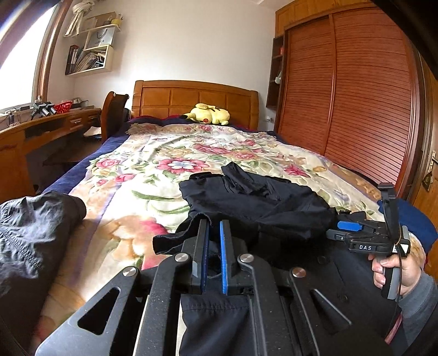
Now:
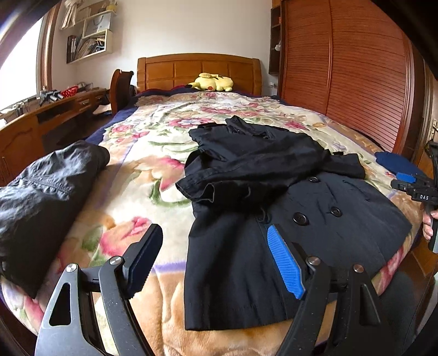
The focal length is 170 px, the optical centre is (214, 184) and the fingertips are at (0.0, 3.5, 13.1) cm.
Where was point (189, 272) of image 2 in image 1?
out of view
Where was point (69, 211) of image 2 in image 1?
[40, 288]
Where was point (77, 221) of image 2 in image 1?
[51, 297]
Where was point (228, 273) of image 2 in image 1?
out of view
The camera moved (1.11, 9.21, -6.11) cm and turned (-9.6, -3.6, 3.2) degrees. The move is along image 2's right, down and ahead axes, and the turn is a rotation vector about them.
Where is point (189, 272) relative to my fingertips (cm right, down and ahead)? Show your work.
In image 1: out of view, so can't triangulate
Depth by eye ≈ 14.3 cm
Right of the camera ≈ -2.3 cm
Down from the camera ≈ 8.2 cm
Offset = (right, down, depth) - fingertips = (-2.3, 8.2, 14.3) - (0.0, 3.5, 13.1) = (-2.3, 4.7, 1.2) cm
Between the fingers? no
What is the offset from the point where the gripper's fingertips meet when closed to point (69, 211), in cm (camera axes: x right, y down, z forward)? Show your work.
In image 1: (40, 288)
Lens distortion: too large to triangulate
Depth by eye ≈ 19.6 cm
Right of the camera ≈ -23.3 cm
Down from the camera ≈ 4.4 cm
Offset = (right, down, depth) - fingertips = (-23.3, 4.4, 19.6) - (0.0, 3.5, 13.1) = (-23.3, 0.9, 6.5) cm
Between the fingers? no
